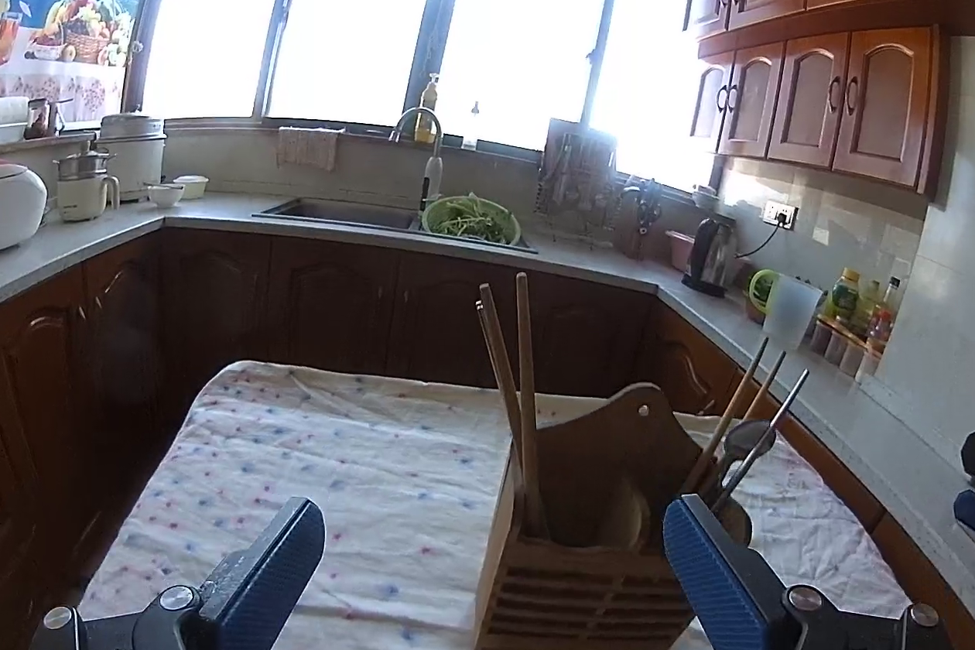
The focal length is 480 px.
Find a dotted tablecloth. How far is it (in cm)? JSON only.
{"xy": [374, 466], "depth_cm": 43.6}
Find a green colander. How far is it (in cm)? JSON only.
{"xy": [472, 220], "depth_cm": 142.1}
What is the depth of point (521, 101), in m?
1.673
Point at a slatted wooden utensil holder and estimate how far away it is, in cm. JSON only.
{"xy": [590, 583], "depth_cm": 24.7}
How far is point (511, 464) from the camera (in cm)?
26.1
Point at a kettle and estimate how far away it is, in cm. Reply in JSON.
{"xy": [712, 254], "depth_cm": 129.6}
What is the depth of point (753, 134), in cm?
120.8
